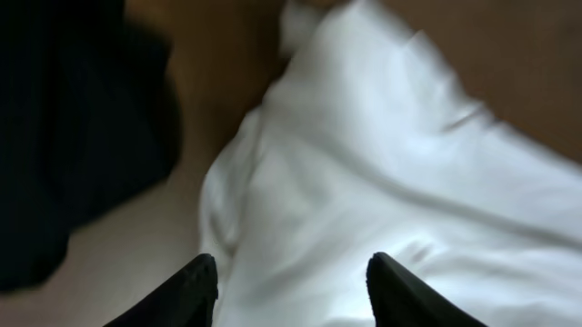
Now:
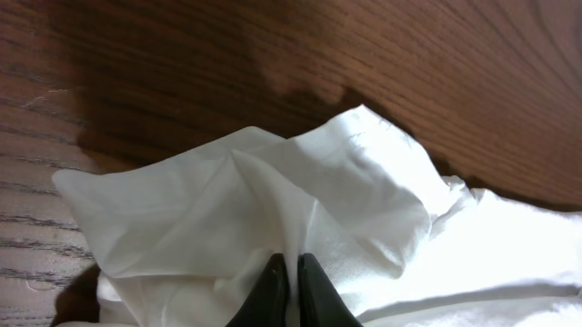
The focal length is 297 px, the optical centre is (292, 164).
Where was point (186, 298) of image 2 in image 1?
[300, 134]
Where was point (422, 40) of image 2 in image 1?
[436, 28]
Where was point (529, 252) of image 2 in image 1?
[558, 205]
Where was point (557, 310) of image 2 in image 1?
out of view
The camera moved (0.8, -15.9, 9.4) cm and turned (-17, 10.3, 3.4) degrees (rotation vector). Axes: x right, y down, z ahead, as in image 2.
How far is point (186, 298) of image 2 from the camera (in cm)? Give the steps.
In image 1: (300, 134)
Lens distortion: small
Without the rotation = (300, 134) rotated by (17, -10.3, -3.4) degrees = (240, 39)
Parallax in y = 39 - 298 = -259 px
Pixels from centre = 39 - 164 = -125 px
Depth = (focal length * move down - pixels from centre * move ahead) / parallax = (297 * (-15.9) - (-125) * 9.4) / (-259) = (-4722.3 - (-1175)) / (-259) = -3547.3 / (-259) = 13.7 cm
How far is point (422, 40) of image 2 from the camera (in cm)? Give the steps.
In image 1: (436, 28)
Lens distortion: small
Without the rotation = (436, 28) rotated by (17, -10.3, -3.4) degrees = (385, -92)
Parallax in y = -92 - 40 = -132 px
Pixels from centre = -92 - 164 = -256 px
Depth = (focal length * move down - pixels from centre * move ahead) / parallax = (297 * (-15.9) - (-256) * 9.4) / (-132) = (-4722.3 - (-2406.4)) / (-132) = -2315.9 / (-132) = 17.5 cm
